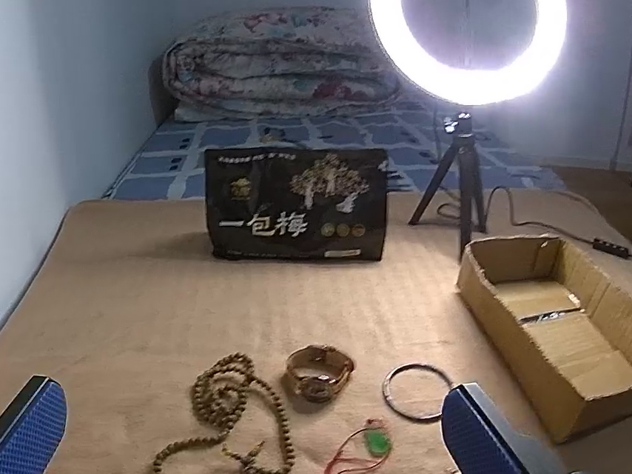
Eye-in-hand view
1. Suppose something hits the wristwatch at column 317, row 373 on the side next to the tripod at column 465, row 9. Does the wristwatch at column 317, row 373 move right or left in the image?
left
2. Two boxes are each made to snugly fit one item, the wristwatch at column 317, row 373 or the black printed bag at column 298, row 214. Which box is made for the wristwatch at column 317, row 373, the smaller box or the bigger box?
the smaller box
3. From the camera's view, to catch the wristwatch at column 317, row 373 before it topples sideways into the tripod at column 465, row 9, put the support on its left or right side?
right
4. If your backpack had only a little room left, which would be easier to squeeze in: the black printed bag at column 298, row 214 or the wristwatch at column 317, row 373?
the wristwatch
